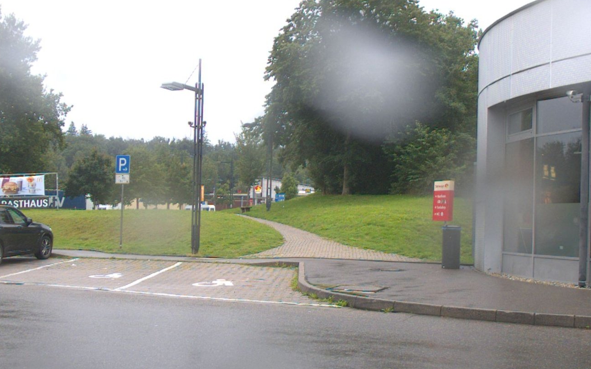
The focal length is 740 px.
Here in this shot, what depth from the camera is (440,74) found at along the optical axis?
50.5 metres

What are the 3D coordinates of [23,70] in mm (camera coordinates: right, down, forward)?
(-18762, -7498, 50152)

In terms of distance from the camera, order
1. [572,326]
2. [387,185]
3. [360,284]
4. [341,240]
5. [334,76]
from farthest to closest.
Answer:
[387,185] → [334,76] → [341,240] → [360,284] → [572,326]

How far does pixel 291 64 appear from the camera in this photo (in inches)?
1705

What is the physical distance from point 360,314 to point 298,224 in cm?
2384

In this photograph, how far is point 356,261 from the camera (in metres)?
18.9

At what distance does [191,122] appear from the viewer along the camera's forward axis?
75.9 ft

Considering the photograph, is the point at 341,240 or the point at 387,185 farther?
the point at 387,185

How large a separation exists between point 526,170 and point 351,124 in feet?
91.0

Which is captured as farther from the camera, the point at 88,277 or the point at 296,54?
the point at 296,54

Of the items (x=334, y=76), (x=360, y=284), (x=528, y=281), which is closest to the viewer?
(x=360, y=284)

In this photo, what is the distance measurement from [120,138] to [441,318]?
16.8 meters

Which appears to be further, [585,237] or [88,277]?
[88,277]

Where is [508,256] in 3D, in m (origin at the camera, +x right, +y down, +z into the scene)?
(4.79, 1.55, 16.83)

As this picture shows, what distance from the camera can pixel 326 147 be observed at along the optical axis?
168ft

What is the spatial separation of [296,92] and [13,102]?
2101cm

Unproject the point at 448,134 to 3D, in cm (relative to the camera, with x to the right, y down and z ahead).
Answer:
(836, -260, 4099)

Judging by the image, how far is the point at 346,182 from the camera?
46.3m

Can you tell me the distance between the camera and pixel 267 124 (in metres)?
44.9

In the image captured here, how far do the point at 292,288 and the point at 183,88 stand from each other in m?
9.71

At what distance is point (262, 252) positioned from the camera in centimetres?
2294

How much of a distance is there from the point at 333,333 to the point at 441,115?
3618 centimetres

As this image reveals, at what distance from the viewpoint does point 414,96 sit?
46102mm
